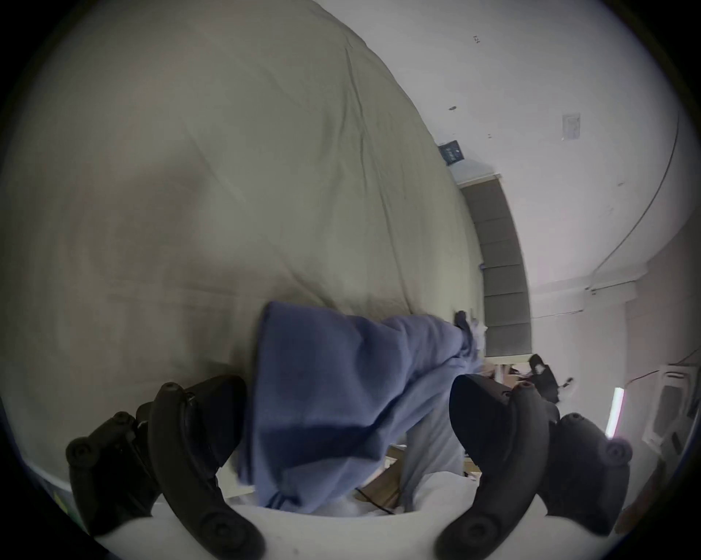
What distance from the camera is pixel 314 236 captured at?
0.466 feet

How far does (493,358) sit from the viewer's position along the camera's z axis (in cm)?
88.9

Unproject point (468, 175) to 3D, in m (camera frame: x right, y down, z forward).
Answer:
(0.845, -0.763, 1.217)

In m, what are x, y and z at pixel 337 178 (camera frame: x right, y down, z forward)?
(-0.012, -0.093, 0.172)

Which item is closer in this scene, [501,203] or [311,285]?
[311,285]

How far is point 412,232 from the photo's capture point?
1.009ft

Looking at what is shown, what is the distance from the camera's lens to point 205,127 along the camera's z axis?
0.077m

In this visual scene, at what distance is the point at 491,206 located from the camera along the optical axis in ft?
3.550

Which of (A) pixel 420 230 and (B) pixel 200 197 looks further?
(A) pixel 420 230

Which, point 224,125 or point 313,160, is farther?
point 313,160

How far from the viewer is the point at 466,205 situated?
120.1 centimetres

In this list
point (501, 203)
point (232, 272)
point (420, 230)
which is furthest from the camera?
point (501, 203)

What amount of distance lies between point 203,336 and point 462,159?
60.77 inches

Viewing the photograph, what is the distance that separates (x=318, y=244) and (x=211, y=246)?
0.074m

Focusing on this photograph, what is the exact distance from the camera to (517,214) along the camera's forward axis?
1396 mm

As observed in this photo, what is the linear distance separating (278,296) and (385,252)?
0.142 metres

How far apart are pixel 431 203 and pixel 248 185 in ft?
1.476

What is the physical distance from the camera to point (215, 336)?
8.1 centimetres

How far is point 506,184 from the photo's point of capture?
1198 millimetres

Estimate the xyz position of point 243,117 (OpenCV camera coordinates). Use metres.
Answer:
(-0.071, -0.109, 0.097)

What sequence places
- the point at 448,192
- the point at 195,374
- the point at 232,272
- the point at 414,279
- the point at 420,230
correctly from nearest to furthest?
the point at 195,374 < the point at 232,272 < the point at 414,279 < the point at 420,230 < the point at 448,192

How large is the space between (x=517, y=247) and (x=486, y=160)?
24.78 inches

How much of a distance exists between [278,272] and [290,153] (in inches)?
3.57
